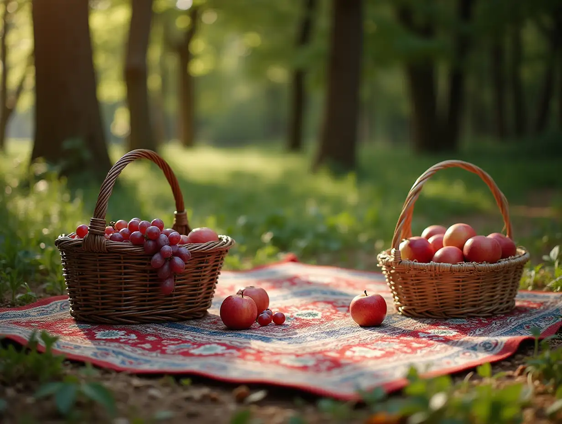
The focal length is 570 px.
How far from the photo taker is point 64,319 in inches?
136

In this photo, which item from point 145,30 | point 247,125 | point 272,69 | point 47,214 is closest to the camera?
point 47,214

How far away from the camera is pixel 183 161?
15.4m

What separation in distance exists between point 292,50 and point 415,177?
977 cm

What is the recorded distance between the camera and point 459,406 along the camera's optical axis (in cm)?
203

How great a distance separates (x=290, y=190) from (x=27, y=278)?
6008 millimetres

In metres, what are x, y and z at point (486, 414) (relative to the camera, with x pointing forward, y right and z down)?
(2.04, 0.74, 0.72)

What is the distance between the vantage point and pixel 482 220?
8.19 meters

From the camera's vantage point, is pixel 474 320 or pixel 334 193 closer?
pixel 474 320

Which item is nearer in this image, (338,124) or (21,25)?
(338,124)

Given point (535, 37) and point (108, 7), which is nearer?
point (108, 7)

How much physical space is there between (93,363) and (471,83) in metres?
31.3

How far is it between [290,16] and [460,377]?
59.8 feet

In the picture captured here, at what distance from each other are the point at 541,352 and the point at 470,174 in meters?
10.8

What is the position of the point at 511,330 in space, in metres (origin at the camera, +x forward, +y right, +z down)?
(3.33, 1.35, 0.69)

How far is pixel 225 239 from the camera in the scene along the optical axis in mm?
3684

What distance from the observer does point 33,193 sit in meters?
6.19

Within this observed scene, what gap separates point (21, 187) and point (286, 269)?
3.64 metres

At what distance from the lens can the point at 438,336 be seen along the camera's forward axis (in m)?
3.21

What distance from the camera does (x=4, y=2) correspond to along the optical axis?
15859 millimetres

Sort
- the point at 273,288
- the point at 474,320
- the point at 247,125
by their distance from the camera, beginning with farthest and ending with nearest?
the point at 247,125 > the point at 273,288 > the point at 474,320

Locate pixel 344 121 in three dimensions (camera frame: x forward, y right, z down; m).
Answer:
(12.02, 1.34, -1.90)

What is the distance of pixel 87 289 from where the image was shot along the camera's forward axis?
3340mm
